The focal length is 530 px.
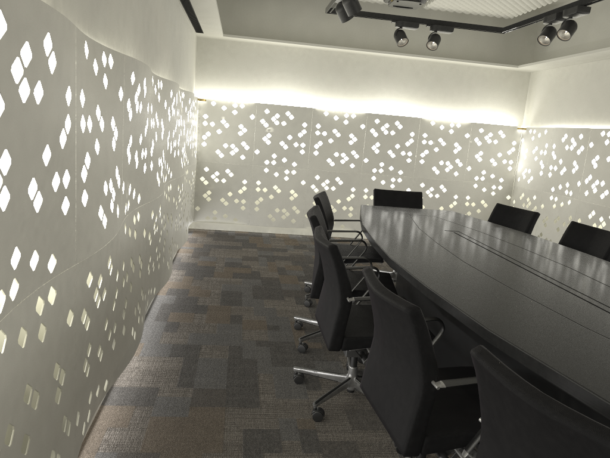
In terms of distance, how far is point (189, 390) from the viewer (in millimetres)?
2370

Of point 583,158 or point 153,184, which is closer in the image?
point 153,184

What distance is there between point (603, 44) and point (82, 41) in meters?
4.81

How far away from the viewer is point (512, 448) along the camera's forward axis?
1.10 meters

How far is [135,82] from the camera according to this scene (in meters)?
2.14

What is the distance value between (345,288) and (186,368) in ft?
3.19

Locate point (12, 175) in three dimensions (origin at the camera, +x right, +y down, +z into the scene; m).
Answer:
(-0.59, -0.11, 1.06)

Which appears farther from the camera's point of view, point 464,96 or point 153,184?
point 464,96

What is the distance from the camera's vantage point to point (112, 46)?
2.03 metres

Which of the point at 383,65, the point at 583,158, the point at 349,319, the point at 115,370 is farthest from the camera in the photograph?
the point at 383,65

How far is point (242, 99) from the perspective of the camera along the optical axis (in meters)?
5.64

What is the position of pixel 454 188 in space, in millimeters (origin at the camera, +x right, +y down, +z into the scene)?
(1691, -454, 5963)

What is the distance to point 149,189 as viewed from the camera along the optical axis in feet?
8.87

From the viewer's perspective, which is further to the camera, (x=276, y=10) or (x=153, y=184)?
(x=276, y=10)

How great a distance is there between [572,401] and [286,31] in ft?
15.8

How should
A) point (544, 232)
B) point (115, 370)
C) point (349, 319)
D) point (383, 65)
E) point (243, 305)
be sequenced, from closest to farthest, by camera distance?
point (115, 370), point (349, 319), point (243, 305), point (544, 232), point (383, 65)

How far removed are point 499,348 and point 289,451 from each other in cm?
92

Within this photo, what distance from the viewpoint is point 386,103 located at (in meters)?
5.83

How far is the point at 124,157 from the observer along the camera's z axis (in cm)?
209

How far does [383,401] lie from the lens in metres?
1.65

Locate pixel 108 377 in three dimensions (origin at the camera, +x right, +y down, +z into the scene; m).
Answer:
(-0.77, 0.58, 2.08)

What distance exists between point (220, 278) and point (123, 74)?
232 centimetres

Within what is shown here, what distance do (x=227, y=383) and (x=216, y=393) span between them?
108 mm
